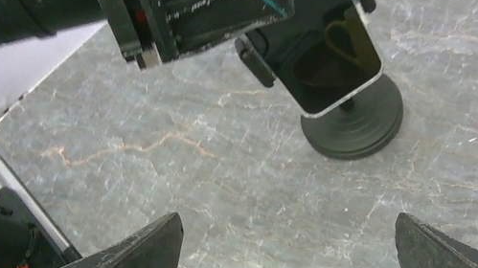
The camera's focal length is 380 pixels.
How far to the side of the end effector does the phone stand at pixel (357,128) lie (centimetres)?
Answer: right by 7.1
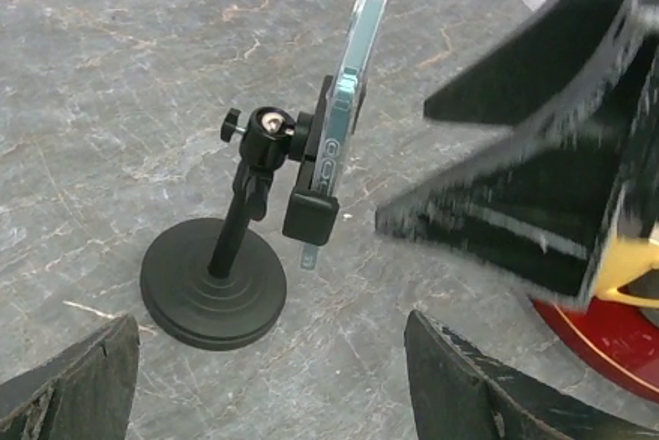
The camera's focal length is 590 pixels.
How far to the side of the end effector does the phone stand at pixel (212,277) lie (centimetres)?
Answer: left by 4.8
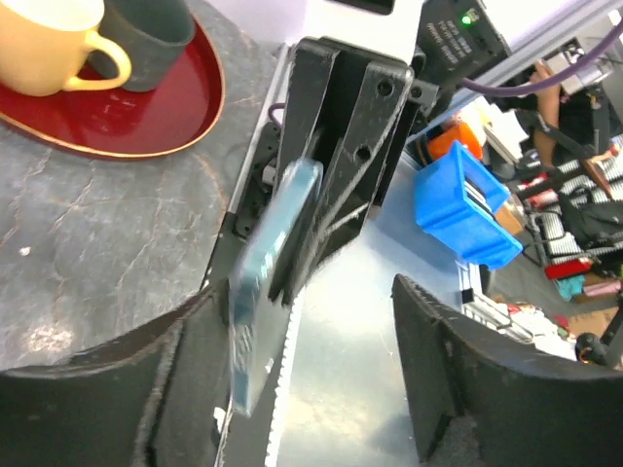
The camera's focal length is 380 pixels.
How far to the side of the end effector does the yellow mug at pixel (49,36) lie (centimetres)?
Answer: left by 20.3
